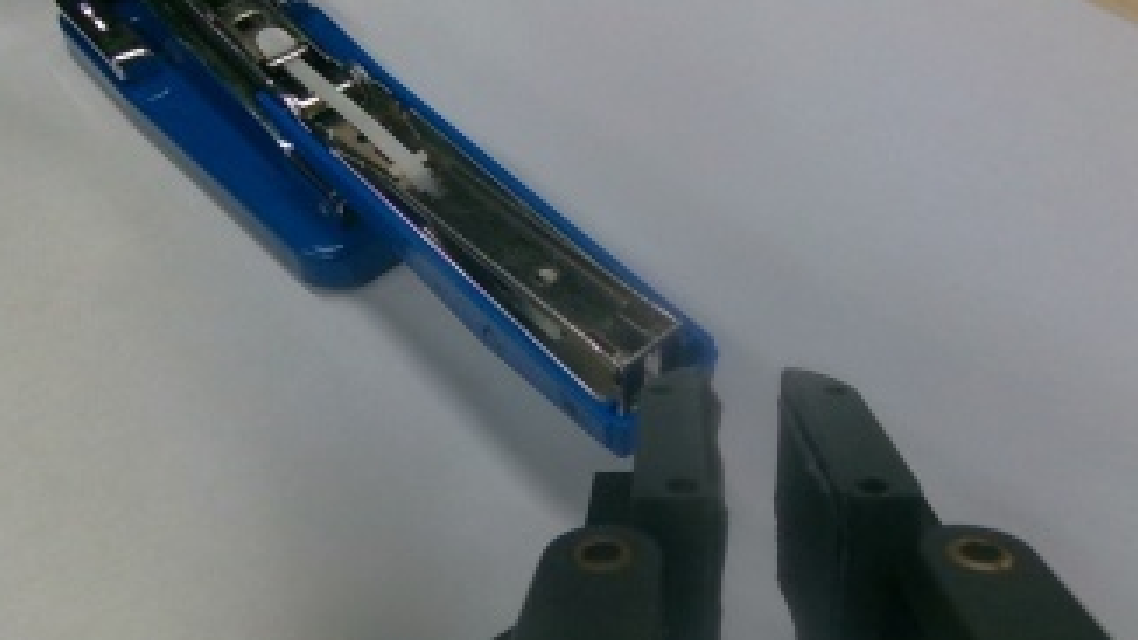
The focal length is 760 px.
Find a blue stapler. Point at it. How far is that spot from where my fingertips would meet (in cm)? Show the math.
Where the fingertips would meet: pixel (734, 428), depth ≈ 11.2 cm
Blue stapler: pixel (369, 187), depth ≈ 14.8 cm
Forward = object depth - fingertip depth = 14.8 - 11.2 = 3.6 cm
Right of the fingertips ≈ -6.9 cm
Down from the fingertips ≈ -4.5 cm
Straight-line distance = √(forward² + right² + down²) = √(3.6² + (-6.9)² + (-4.5)²) = 9.0 cm
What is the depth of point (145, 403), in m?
0.153
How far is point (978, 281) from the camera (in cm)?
18.8
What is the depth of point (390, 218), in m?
0.147
